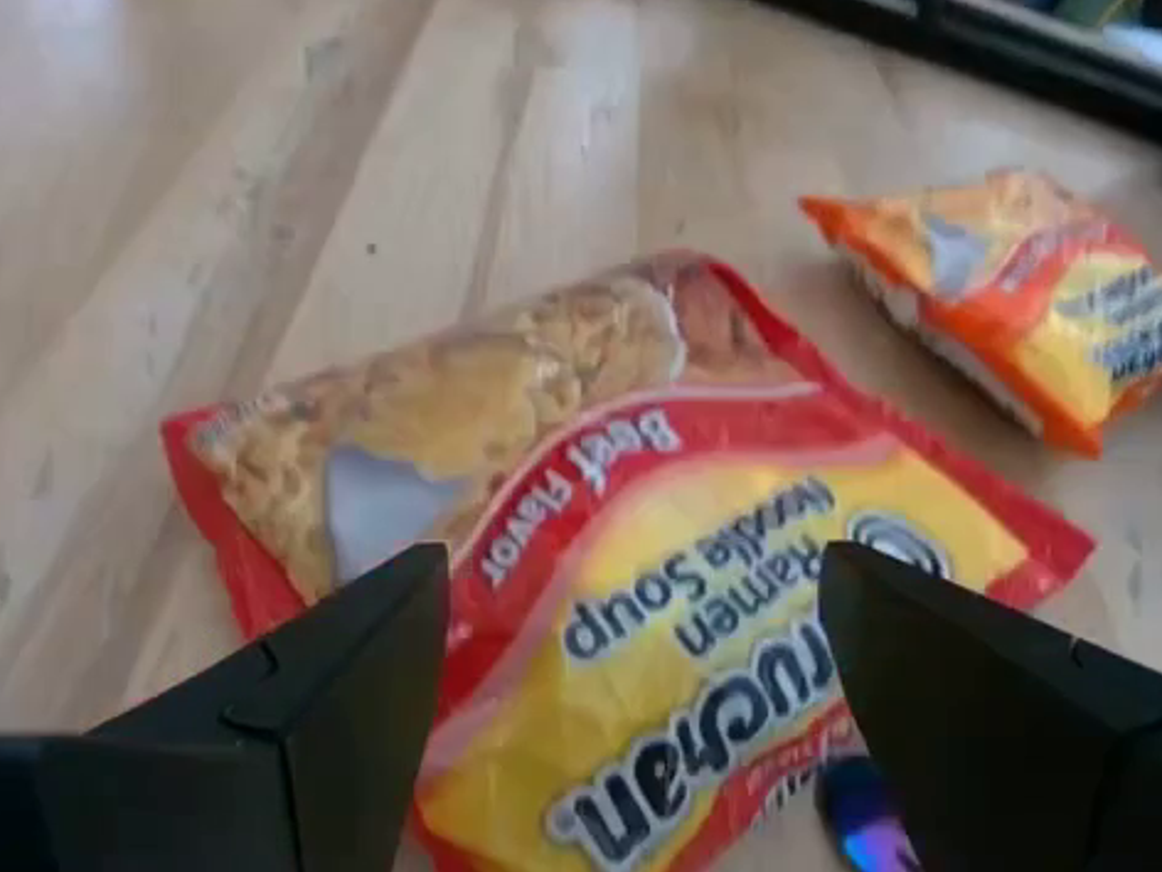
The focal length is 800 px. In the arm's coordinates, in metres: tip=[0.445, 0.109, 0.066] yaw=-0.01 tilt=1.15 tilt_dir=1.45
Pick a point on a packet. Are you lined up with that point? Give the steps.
Packet: pixel (631, 447)
Spot straight below the gripper: (592, 642)
Gap right in the image ≈ 0.008 m
Gap up in the image ≈ 0.039 m
Image right, in the arm's axes = (cos(yaw), sin(yaw)) = (cos(-0.01), sin(-0.01)) = (1.000, -0.010)
Image up, in the arm's axes = (-sin(yaw), cos(yaw)) = (0.010, 1.000)
Move = gap right × image right + gap up × image up = 0.008 × (1.000, -0.010) + 0.039 × (0.010, 1.000) = (0.008, 0.039) m
Goal = tip + move = (0.445, 0.109) + (0.008, 0.039) = (0.453, 0.148) m
Length of the move = √(0.008² + 0.039²) = 0.040 m
Lined up (within 0.02 m)? 0.040 ≥ 0.02, so no
